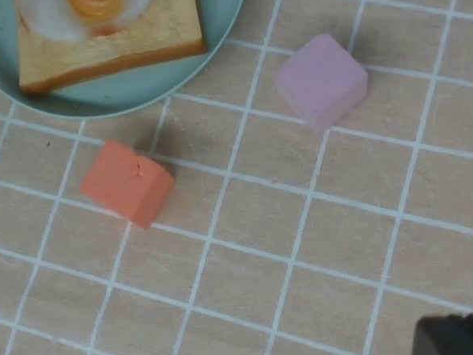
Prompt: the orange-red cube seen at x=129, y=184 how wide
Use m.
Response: 0.046 m

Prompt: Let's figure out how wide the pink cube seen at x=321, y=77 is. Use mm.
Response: 41 mm

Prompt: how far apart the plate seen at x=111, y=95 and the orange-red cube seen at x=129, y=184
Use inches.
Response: 3.0 in

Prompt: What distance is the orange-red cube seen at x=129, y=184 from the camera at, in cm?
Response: 39.5 cm

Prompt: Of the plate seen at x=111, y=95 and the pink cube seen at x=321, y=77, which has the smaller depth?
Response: the pink cube

